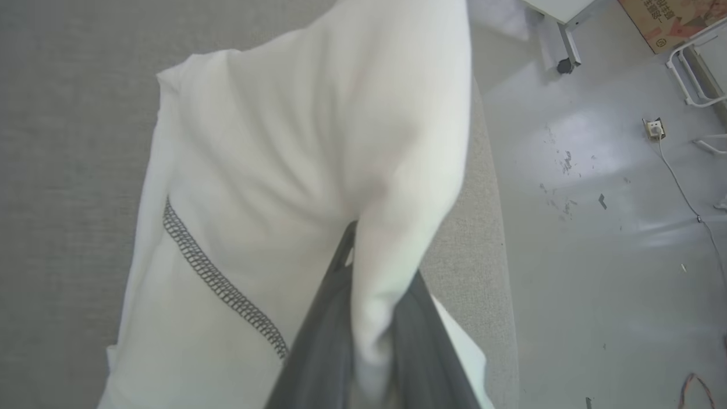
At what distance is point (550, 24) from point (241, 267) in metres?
1.63

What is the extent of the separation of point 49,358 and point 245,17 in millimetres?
236

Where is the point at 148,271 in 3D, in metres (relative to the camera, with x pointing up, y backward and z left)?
(-0.033, -0.141, 0.107)

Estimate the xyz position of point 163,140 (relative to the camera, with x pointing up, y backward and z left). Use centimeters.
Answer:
(3.5, -15.7, 11.1)

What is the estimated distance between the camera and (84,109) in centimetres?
15.2

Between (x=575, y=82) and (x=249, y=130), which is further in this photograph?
(x=575, y=82)

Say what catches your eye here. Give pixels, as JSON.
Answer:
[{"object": "shirt", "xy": [280, 169]}]

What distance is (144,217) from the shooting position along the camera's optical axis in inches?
5.90

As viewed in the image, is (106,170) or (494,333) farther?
(494,333)

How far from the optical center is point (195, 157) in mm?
147

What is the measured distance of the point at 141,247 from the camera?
147 mm

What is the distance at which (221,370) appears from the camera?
135 mm

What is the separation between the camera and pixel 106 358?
0.439 feet

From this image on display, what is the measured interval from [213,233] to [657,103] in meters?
2.25

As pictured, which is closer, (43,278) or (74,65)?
(43,278)

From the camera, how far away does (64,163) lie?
14.3cm

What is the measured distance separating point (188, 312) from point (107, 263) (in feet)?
0.16

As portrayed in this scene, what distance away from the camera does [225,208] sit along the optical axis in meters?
0.14
